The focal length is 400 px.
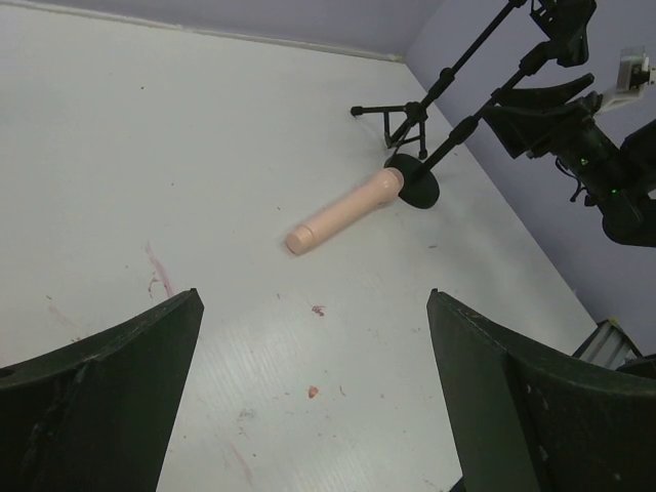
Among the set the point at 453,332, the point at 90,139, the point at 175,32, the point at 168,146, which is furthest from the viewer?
the point at 175,32

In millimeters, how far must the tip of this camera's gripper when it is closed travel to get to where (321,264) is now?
348

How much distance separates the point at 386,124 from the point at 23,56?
49.9cm

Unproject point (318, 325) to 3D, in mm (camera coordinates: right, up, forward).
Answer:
(-14, -83, 449)

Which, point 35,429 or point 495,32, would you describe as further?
point 495,32

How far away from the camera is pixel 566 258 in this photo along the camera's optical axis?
32.47 inches

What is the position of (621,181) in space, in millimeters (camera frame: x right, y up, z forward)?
(343, 81, 467)

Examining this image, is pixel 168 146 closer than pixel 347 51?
Yes

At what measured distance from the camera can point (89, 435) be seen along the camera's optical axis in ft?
0.27

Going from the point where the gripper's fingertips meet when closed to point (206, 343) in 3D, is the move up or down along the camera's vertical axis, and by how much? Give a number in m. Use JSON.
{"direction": "down", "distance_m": 0.068}

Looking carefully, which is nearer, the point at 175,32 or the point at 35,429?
the point at 35,429

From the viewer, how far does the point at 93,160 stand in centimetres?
41.5

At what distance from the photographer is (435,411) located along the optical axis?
1.533 ft

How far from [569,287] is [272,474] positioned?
69.6 cm

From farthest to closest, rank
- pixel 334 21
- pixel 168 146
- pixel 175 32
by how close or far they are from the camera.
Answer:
pixel 334 21, pixel 175 32, pixel 168 146

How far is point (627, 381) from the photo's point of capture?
0.07m

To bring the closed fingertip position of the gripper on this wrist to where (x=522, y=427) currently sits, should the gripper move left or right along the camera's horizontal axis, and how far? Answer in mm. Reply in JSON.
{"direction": "right", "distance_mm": 43}

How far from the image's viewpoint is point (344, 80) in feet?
2.51

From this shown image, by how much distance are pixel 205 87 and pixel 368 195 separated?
0.27m

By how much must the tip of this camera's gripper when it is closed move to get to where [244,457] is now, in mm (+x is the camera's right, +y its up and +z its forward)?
(-68, -159, 193)

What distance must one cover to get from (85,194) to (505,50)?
0.82 metres

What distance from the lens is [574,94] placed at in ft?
1.68

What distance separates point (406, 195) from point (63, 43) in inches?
19.79

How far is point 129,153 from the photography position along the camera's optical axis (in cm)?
44.2

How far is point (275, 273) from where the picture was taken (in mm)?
456

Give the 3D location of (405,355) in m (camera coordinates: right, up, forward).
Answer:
(0.091, -0.127, 0.489)

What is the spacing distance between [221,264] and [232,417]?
0.15 metres
